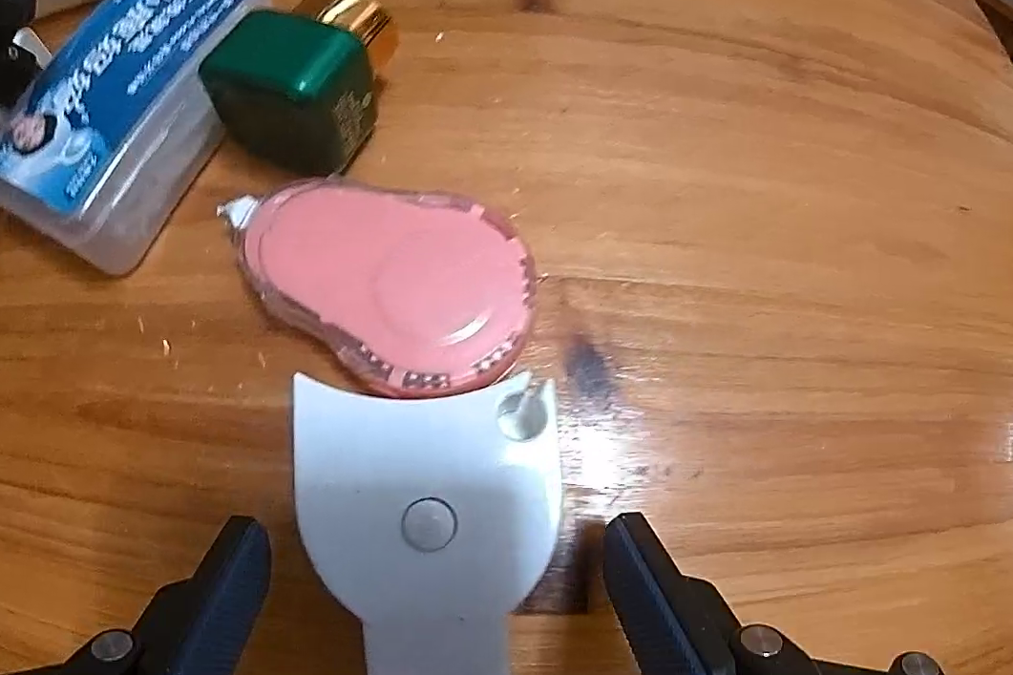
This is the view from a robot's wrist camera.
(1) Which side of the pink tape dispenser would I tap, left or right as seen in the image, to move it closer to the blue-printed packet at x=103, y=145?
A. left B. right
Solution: B
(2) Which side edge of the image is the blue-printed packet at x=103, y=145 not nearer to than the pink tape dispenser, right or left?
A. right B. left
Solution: A
